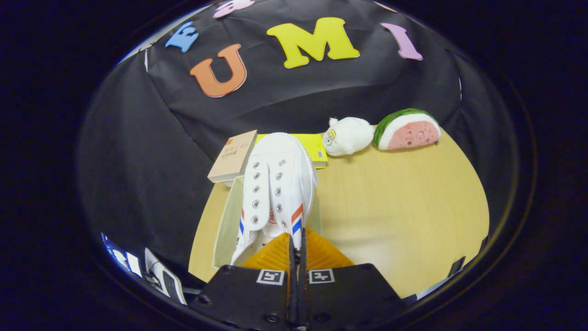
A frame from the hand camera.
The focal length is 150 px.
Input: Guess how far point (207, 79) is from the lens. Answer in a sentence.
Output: From where the picture was taken, point (207, 79) is about 0.468 metres away.
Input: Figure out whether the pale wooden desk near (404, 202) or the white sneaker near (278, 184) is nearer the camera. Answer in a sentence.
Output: From the camera's viewpoint, the closer of the white sneaker near (278, 184) and the pale wooden desk near (404, 202) is the white sneaker.
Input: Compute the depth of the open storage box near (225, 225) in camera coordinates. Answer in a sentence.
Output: The scene depth at the open storage box near (225, 225) is 0.276 metres.
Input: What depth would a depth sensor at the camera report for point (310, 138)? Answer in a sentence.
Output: The camera is separated from point (310, 138) by 0.569 metres.
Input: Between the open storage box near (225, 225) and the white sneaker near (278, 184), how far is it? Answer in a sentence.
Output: The real-world distance between the white sneaker near (278, 184) and the open storage box near (225, 225) is approximately 0.228 metres.
